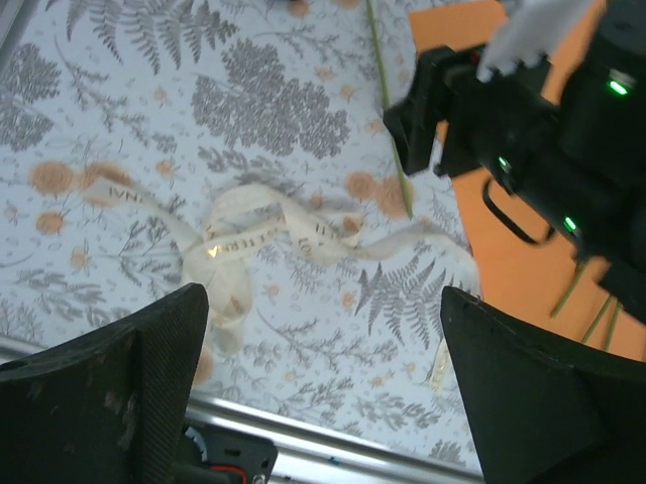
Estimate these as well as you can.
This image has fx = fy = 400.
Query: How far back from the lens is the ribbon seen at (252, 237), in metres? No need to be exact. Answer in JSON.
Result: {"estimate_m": 0.37}
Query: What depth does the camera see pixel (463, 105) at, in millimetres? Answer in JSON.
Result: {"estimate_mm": 257}
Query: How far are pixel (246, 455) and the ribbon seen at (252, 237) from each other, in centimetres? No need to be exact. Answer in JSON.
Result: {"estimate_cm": 21}
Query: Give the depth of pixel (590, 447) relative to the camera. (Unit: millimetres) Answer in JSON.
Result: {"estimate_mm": 65}
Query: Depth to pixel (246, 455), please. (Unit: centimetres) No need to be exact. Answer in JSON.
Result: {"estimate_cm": 38}
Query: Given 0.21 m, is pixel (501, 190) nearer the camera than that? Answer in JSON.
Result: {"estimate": false}
